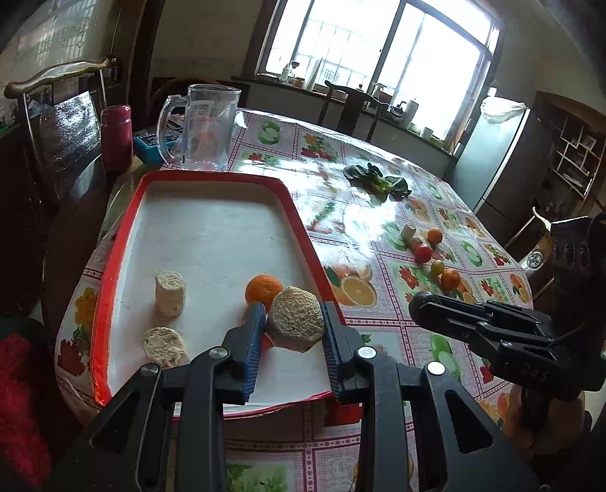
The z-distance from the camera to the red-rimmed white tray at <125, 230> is 20 centimetres.
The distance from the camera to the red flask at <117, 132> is 31 centimetres.
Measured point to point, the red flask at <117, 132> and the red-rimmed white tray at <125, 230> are 27 centimetres apart.
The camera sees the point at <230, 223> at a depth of 29 centimetres.
